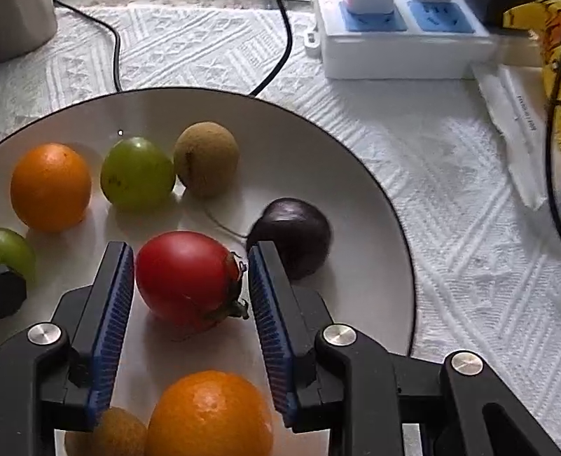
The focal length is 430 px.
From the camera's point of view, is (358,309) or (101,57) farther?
(101,57)

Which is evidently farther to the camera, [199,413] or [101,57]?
[101,57]

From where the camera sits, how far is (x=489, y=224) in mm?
168

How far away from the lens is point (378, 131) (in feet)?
0.646

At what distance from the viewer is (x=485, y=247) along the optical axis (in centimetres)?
16.2

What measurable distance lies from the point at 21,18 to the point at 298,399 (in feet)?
0.899

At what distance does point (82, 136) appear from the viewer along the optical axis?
167mm

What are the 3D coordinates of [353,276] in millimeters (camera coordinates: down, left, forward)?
(16, -24, 141)

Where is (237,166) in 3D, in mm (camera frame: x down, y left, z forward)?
(-24, 17, 165)

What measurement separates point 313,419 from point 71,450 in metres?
0.067

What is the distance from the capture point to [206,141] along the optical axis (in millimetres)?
155

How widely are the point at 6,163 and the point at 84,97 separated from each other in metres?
0.077

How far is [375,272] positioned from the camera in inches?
5.29

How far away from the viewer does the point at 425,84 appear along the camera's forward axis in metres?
0.215

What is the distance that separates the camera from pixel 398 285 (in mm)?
126

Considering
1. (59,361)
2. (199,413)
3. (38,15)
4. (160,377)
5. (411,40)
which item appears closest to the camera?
(59,361)

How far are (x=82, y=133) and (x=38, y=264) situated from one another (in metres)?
0.060

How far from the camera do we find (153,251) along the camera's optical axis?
4.88 inches

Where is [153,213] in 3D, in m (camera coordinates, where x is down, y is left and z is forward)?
(-0.005, 0.049, 0.164)

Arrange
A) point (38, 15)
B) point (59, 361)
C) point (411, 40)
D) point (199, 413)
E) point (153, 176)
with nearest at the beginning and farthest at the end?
point (59, 361) < point (199, 413) < point (153, 176) < point (411, 40) < point (38, 15)

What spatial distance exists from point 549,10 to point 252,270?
0.179m

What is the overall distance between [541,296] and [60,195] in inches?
7.44

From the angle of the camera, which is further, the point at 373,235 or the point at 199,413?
the point at 373,235
